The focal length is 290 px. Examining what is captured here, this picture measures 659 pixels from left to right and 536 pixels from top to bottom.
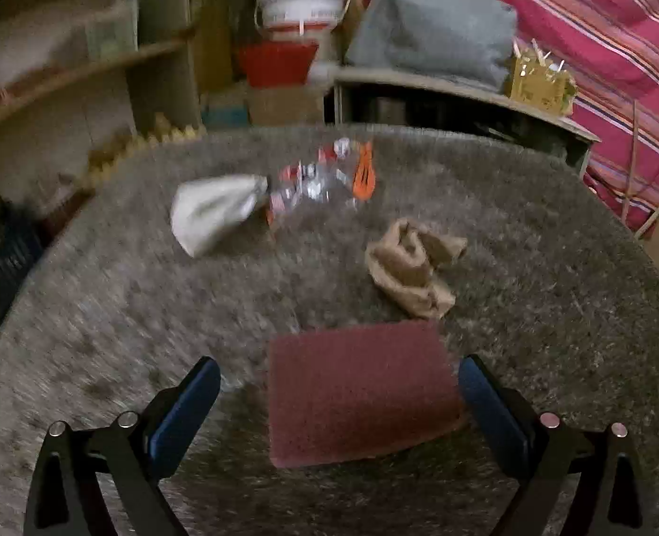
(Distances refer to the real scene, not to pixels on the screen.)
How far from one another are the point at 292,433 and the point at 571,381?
153 mm

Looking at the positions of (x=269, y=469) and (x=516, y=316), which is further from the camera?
(x=516, y=316)

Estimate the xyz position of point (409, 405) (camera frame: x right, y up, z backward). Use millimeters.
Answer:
(33, -57, -110)

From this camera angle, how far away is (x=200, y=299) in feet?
0.553

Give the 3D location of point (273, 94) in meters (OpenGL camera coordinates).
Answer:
(-0.132, 0.406, -0.590)

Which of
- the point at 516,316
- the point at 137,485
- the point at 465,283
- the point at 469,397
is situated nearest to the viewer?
the point at 137,485

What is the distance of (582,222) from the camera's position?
0.748ft

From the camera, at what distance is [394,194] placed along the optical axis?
0.829 feet

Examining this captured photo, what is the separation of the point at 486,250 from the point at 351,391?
0.490ft

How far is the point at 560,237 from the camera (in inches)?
8.19

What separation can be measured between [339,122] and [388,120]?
0.154 metres

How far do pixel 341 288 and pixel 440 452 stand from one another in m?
0.107

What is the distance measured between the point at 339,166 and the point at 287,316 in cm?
11.1

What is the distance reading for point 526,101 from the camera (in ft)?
1.768

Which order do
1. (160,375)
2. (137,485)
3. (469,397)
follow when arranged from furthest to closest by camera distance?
(160,375), (469,397), (137,485)

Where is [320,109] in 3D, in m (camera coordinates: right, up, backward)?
(-0.022, 0.349, -0.579)

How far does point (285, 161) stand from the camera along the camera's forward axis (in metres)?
0.302

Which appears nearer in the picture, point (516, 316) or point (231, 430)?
point (231, 430)

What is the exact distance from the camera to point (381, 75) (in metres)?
0.627

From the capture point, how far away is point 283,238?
0.685 ft

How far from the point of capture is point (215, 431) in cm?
11.1

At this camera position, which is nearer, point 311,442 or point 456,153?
point 311,442

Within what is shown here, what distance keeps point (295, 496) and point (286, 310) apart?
99 mm
